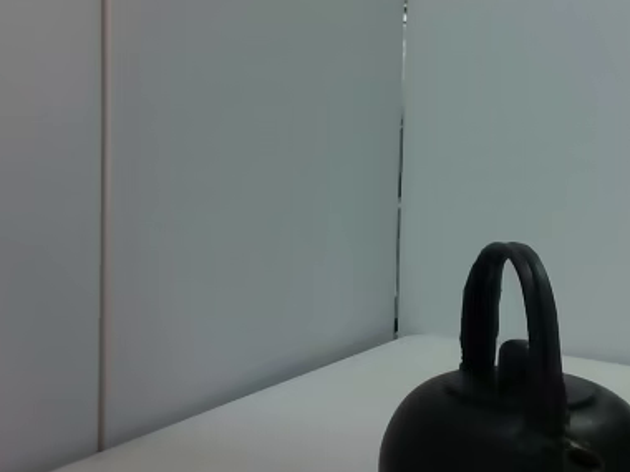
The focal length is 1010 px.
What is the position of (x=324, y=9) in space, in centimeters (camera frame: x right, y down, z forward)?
(0.8, -19.3, 85.0)

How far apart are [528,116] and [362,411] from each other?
1.111 ft

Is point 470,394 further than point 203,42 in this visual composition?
No

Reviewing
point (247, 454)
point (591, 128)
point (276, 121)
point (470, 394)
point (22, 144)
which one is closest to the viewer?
point (470, 394)

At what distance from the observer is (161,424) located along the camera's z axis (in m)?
0.722

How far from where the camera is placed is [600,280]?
913mm

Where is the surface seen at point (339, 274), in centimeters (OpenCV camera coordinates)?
(2.2, 3.5, 91.4)

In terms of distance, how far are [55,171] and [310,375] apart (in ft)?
1.085

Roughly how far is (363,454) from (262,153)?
256mm

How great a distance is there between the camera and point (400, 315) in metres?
1.027

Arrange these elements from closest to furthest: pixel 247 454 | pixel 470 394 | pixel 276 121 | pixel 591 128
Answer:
pixel 470 394, pixel 247 454, pixel 276 121, pixel 591 128

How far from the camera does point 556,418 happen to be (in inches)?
16.91

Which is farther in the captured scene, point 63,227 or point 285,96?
point 285,96

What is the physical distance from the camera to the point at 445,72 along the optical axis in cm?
96.9

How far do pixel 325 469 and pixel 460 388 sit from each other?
19.1 cm

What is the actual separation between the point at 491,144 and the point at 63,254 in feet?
1.538

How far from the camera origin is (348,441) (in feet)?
2.264

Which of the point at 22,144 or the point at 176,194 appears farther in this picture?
the point at 176,194

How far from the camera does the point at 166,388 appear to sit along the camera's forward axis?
72.2 cm

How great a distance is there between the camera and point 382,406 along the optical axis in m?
0.772

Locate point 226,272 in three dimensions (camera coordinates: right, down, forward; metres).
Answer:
(-0.067, 0.028, 0.769)

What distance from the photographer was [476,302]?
481 millimetres

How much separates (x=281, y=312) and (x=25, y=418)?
0.886 ft
